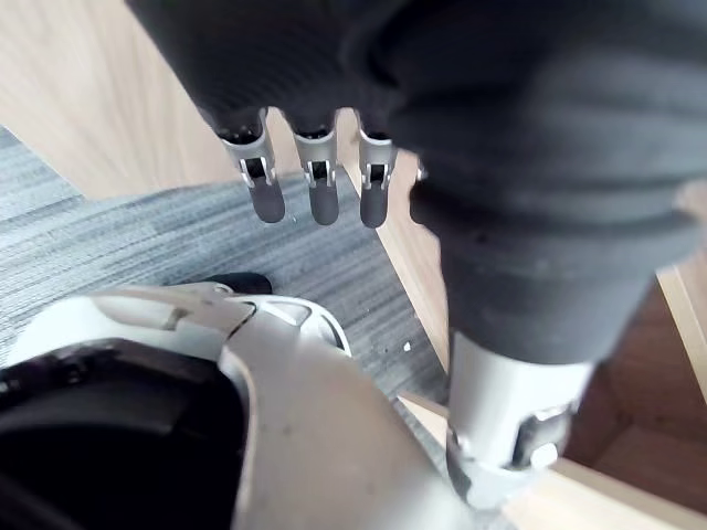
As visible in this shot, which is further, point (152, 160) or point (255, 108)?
point (152, 160)

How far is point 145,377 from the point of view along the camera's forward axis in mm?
108

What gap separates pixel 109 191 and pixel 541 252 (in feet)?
1.899

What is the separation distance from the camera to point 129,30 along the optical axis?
0.235 metres

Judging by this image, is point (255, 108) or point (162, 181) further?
point (162, 181)

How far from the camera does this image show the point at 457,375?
70 millimetres

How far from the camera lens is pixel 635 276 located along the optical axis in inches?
1.89

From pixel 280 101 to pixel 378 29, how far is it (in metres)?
0.030

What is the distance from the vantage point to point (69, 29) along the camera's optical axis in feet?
0.717

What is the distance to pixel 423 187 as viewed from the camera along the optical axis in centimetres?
6.0

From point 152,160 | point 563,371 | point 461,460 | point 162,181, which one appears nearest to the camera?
point 563,371

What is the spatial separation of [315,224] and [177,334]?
1.798ft

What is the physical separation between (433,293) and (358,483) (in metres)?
0.625

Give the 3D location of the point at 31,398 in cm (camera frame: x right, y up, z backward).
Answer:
(-9.3, -3.4, -9.3)

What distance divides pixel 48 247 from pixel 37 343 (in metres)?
0.533

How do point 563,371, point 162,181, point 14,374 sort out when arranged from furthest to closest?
point 162,181, point 14,374, point 563,371

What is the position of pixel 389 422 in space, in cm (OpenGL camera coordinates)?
(0.7, -4.1, -9.5)

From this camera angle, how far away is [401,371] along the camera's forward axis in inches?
27.13

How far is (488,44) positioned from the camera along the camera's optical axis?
0.040 metres

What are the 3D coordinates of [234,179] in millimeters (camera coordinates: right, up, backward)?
(-212, 158, -551)

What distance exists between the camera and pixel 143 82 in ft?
0.939

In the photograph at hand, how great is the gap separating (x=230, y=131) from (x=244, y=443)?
0.100 m

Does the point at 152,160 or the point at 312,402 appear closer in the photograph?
the point at 312,402
